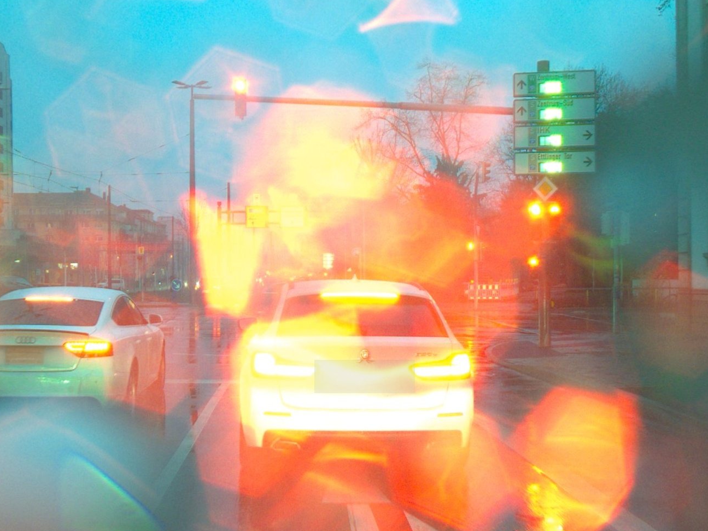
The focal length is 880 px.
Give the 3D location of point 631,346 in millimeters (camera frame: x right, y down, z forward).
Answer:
(6083, 1711, 19608)

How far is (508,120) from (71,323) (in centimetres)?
1370

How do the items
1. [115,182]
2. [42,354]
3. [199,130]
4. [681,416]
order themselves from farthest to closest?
[199,130] → [115,182] → [681,416] → [42,354]

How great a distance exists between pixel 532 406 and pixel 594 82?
49.4 feet

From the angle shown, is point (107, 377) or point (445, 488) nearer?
point (445, 488)

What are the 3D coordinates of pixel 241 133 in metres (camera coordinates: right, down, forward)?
(-9.18, -10.24, 71.78)

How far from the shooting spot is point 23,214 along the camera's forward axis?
8376 millimetres

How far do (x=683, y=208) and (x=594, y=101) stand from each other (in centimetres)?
293

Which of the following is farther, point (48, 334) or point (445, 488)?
point (48, 334)

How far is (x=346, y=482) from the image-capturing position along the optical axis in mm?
6104

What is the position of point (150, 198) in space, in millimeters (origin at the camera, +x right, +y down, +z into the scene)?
(-12008, -3778, 51538)

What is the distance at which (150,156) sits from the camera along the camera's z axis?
47120mm

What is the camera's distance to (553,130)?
1999 cm

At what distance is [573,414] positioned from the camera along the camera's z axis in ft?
19.9

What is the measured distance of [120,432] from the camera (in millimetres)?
8438

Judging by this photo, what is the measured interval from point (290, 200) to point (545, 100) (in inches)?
2108

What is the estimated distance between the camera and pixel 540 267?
20.3 ft

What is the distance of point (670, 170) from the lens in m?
19.5

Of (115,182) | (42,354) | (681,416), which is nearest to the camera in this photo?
(42,354)

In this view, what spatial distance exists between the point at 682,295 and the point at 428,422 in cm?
1797

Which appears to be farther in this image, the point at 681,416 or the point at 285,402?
the point at 681,416

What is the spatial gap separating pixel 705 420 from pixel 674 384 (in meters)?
1.37

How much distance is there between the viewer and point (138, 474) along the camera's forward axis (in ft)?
28.3
